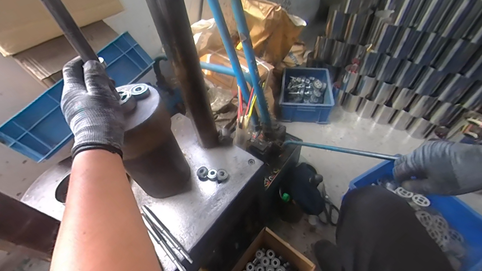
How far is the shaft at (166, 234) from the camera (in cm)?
47.1
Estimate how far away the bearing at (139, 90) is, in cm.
41.3
